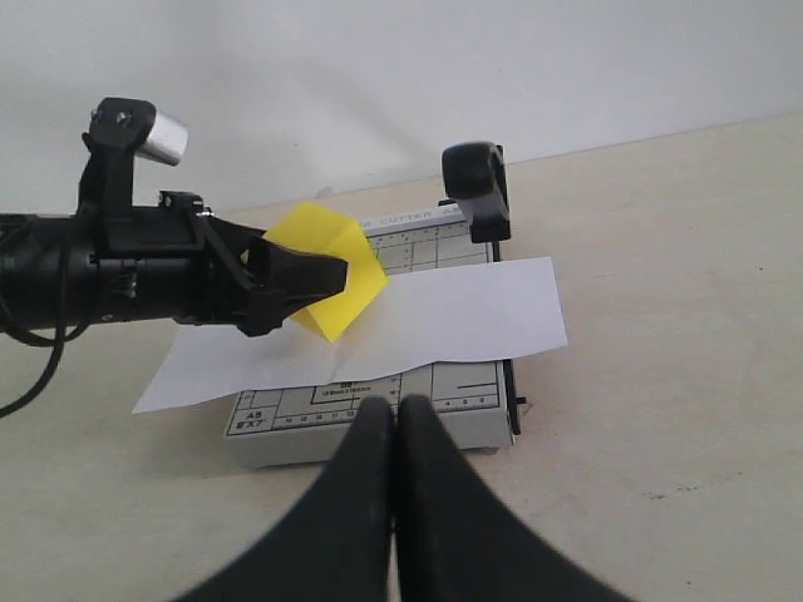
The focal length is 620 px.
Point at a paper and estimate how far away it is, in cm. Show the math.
Location: (483, 312)
Edges: (166, 359), (558, 300)
Span in pixels = √((558 - 166)² + (359 - 300)²) = 396 px
Actual span ≈ 29.2 cm
Depth = focal length · actual span / span in pixels = 620 · 29.2 / 396 = 45.7 cm
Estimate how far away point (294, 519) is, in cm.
7.6
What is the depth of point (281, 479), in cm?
39.8
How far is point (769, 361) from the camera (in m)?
0.380
